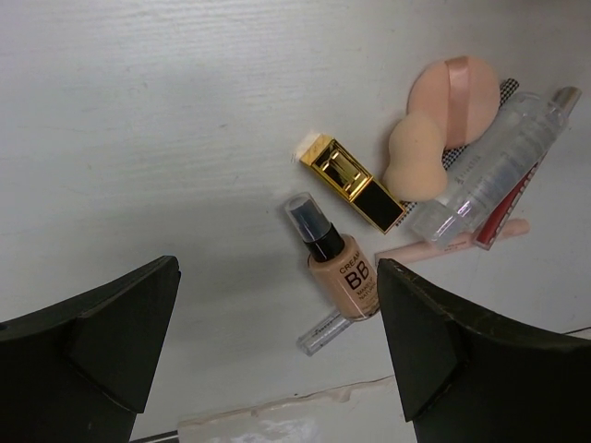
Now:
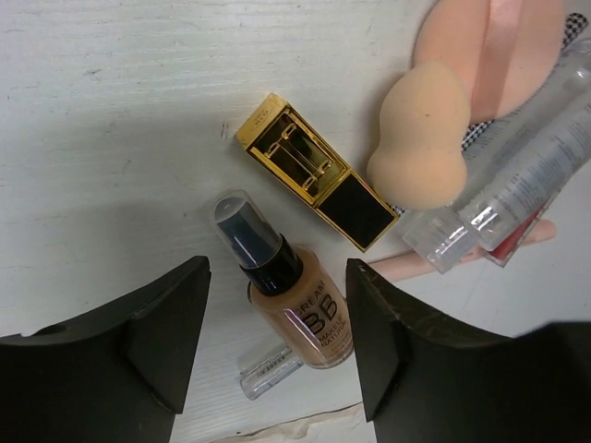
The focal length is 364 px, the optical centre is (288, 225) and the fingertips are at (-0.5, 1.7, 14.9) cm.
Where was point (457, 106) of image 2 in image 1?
[434, 134]
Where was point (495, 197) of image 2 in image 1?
[469, 193]
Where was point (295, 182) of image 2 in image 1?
[339, 185]
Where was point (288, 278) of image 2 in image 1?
[334, 248]
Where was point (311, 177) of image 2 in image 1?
[348, 182]
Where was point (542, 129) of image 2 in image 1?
[494, 149]
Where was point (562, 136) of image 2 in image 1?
[508, 151]
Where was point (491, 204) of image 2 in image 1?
[468, 199]
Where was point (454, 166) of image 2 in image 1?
[438, 172]
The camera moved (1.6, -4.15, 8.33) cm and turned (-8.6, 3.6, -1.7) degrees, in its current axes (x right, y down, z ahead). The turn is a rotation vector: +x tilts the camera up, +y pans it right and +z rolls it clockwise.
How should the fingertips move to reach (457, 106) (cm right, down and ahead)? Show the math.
Same point in image 1: (434, 134)
Lens distortion: small
Corrected for the turn = (434, 134) rotated by (8.6, -3.6, 1.7) degrees = (418, 80)
Shift in x = 418 − 457 = -39 px
Pixels from centre = 418 − 288 = 130 px
Depth = (focal length × move right − pixels from centre × move ahead) / shift = (364 × 1.6 − 130 × 8.33) / (-39) = (582.4 − 1082.9) / (-39) = -500.5 / (-39) = 12.8 cm
Right of the camera = (x − centre x) × depth / focal length = (457 − 288) × 12.8 / 364 = 5.9 cm
Down from the camera = (y − centre y) × depth / focal length = (106 − 225) × 12.8 / 364 = -4.2 cm
Offset = (right, down, depth) − fingertips = (5.9, -4.2, 12.8) − (-0.5, 1.7, 14.9) = (6.4, -5.9, -2.1) cm
Between the fingers? no
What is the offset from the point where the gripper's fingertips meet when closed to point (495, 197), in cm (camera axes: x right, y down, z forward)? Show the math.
Same point in image 1: (469, 193)
Lens distortion: small
Corrected for the turn = (469, 193) rotated by (8.6, -3.6, 1.7) degrees = (447, 144)
Shift in y = 144 − 197 = -53 px
Pixels from centre = 144 − 225 = -81 px
Depth = (focal length × move down − pixels from centre × move ahead) / shift = (364 × (-4.15) − (-81) × 8.33) / (-53) = (-1510.6 − (-674.73)) / (-53) = -835.87 / (-53) = 15.8 cm
Right of the camera = (x − centre x) × depth / focal length = (495 − 288) × 15.8 / 364 = 9.0 cm
Down from the camera = (y − centre y) × depth / focal length = (197 − 225) × 15.8 / 364 = -1.2 cm
Offset = (right, down, depth) − fingertips = (9.0, -1.2, 15.8) − (-0.5, 1.7, 14.9) = (9.5, -2.9, 0.9) cm
Between the fingers? no
